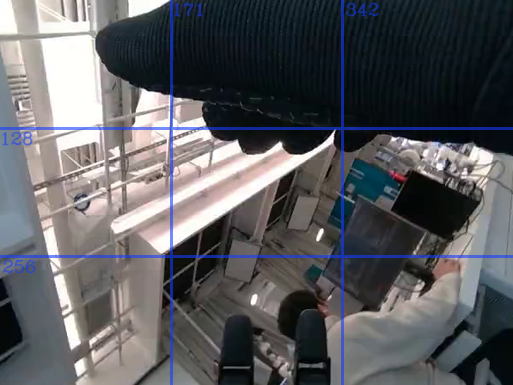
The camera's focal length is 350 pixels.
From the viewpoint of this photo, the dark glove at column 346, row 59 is 62mm away.
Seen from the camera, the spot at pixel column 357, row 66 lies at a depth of 61mm.
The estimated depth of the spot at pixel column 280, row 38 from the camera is 64mm.
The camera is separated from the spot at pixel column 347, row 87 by 63mm.
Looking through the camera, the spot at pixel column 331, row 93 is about 65mm away.
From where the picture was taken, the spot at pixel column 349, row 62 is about 61mm away.
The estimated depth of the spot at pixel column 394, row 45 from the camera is 58mm.
